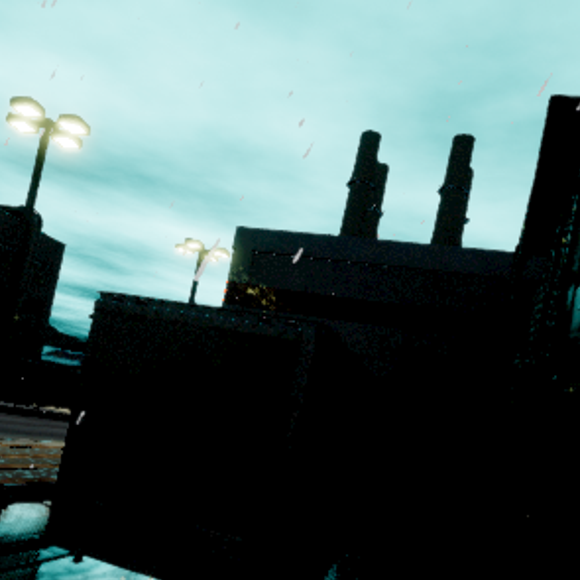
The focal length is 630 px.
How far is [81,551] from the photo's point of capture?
243 inches

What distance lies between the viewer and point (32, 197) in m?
17.8

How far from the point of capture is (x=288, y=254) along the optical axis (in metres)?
27.4

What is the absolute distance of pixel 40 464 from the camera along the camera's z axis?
31.2 ft
